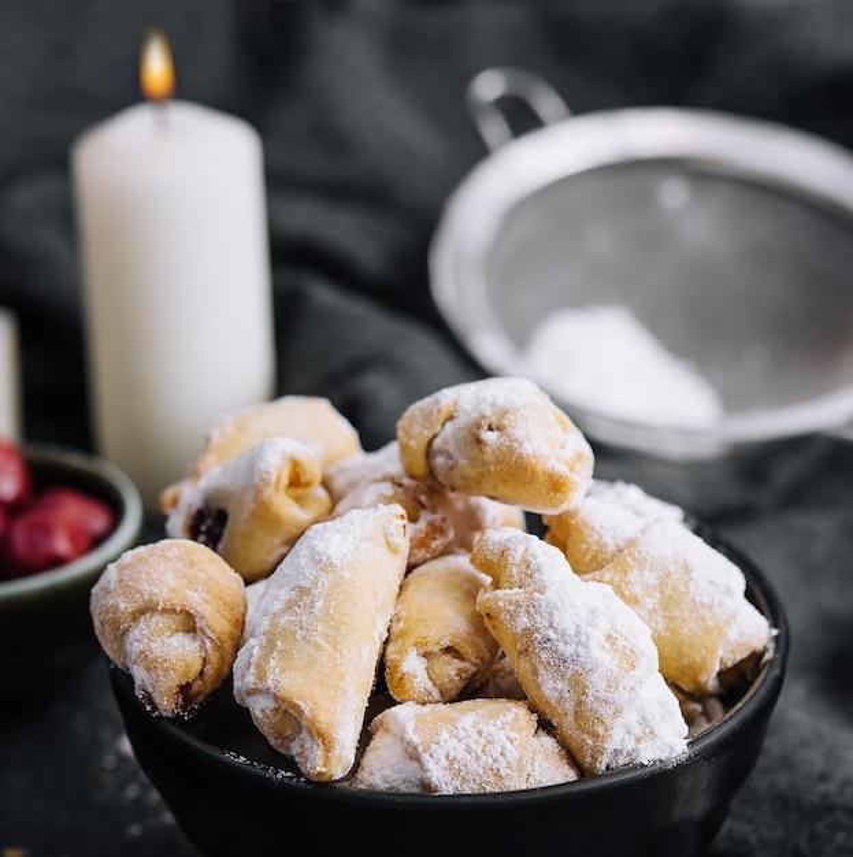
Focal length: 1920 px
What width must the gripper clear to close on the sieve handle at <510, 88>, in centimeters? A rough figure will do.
Approximately 4 cm.
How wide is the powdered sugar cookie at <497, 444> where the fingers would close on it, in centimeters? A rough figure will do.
Approximately 3 cm.
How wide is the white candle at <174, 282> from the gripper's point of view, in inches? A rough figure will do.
Approximately 3 in.
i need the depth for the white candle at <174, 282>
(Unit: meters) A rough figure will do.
Approximately 0.71 m.
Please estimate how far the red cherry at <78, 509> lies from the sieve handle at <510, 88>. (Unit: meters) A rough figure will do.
Approximately 0.35 m.
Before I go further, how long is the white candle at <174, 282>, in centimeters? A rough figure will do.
Approximately 15 cm.
